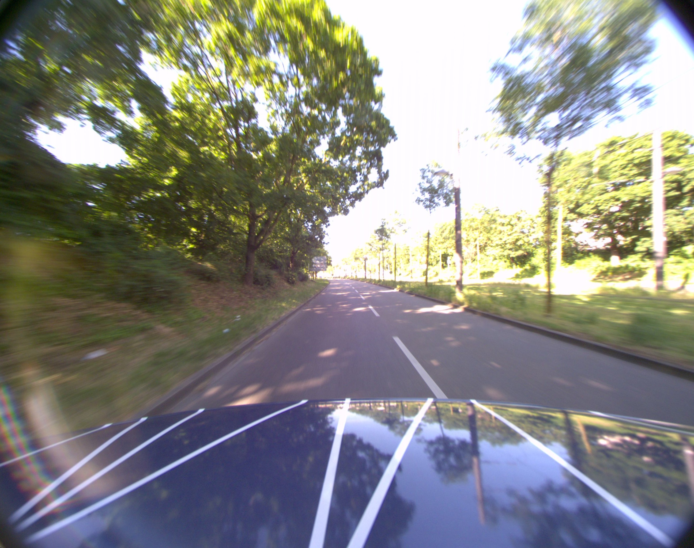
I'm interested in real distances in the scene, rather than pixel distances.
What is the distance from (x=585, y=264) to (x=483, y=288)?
17.6 meters

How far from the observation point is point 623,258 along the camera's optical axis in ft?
79.1

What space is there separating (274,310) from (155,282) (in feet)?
16.2

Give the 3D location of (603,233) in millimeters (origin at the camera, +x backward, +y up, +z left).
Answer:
(-23397, 4161, -24499)

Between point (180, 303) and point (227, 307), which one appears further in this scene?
point (227, 307)

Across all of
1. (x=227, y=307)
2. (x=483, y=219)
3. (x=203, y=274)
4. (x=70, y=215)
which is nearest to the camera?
(x=70, y=215)

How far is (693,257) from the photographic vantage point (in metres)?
19.0

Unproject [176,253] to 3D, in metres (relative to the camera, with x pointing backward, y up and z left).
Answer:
(-9.03, 0.85, 6.36)

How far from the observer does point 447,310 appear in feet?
33.5

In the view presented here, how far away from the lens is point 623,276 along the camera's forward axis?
2201 cm

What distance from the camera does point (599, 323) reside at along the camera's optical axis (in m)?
5.54

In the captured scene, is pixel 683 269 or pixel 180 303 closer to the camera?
pixel 180 303

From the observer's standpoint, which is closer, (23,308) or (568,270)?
(23,308)

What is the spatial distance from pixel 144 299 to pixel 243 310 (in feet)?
12.5

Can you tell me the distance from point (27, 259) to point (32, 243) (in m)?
0.77

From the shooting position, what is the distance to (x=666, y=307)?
8.30 meters

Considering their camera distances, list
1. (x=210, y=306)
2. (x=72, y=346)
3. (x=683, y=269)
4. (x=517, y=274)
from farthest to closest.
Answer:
(x=517, y=274)
(x=683, y=269)
(x=210, y=306)
(x=72, y=346)

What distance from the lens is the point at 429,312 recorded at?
32.0ft

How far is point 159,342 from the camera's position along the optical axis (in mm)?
4760

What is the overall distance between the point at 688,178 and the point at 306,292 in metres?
28.5

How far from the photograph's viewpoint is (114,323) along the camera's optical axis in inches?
177

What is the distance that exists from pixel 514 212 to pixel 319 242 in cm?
3090

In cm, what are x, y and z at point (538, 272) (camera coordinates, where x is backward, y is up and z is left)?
(-3174, 54, -2476)
